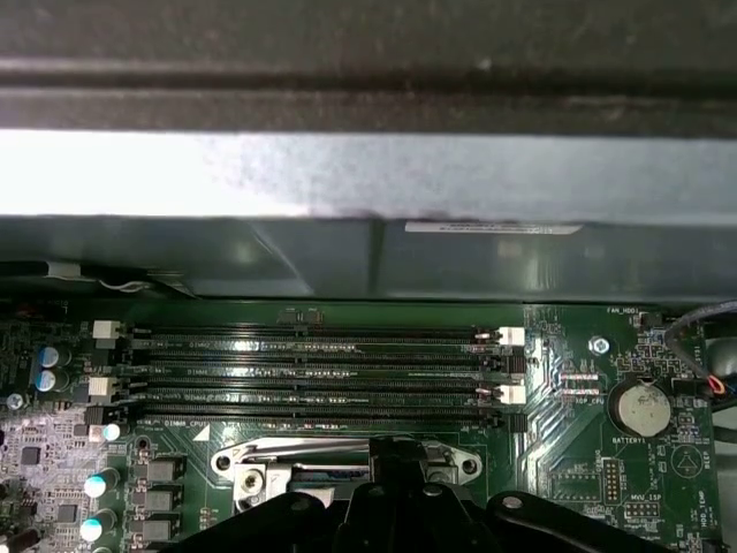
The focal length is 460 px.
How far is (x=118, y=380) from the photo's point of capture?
166mm

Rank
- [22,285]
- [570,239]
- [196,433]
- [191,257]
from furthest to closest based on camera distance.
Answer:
[196,433]
[22,285]
[191,257]
[570,239]

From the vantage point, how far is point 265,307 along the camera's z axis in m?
0.181

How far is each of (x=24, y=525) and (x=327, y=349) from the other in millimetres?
132

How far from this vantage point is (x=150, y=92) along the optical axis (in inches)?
1.36

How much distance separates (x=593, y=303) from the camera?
0.595 ft

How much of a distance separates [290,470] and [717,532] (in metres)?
0.164

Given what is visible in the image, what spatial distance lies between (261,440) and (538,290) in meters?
0.117

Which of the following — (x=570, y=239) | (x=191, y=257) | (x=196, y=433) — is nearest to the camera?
(x=570, y=239)

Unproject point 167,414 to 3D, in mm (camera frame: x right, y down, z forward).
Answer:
(-78, 51, 176)

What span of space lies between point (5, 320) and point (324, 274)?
0.144 m

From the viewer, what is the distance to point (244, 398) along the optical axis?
17.6cm

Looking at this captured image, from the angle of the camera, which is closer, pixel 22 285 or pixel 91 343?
pixel 22 285

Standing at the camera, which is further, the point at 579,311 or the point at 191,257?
the point at 579,311

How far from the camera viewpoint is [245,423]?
0.576 feet

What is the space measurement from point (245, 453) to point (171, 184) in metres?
0.159

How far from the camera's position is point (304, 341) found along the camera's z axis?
7.04 inches

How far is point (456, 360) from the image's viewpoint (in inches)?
6.97

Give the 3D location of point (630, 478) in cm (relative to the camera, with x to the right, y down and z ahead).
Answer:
(10.1, 7.6, 17.4)

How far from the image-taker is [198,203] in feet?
0.111

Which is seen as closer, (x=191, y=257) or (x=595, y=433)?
(x=191, y=257)

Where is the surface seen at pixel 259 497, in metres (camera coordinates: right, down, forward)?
(-0.040, 0.079, 0.167)

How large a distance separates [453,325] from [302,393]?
64 mm
